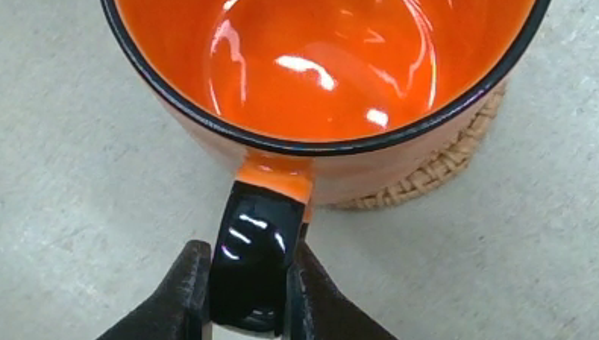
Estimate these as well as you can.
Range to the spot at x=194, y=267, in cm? Somewhere near 12 cm.
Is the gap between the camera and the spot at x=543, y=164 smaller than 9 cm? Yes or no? No
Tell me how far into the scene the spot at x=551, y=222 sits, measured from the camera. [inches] 8 in, roughly.
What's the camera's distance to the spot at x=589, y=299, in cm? I'd say 21 cm.
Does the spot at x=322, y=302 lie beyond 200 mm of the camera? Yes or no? No
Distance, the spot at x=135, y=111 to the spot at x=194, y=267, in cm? Roughly 11 cm.
